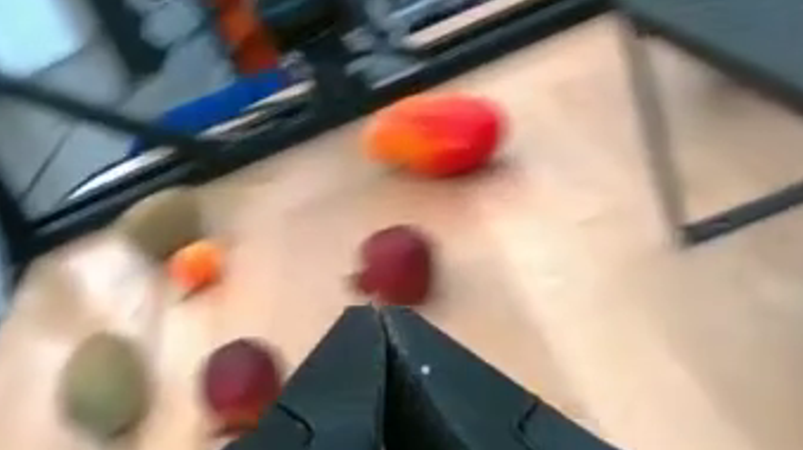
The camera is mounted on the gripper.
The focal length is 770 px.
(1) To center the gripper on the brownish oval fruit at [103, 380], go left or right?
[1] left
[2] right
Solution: [1] left
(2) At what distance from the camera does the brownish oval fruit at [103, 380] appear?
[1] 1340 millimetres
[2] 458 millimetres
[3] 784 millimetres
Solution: [2] 458 millimetres
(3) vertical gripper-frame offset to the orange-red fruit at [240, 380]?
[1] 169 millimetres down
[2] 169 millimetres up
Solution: [1] 169 millimetres down
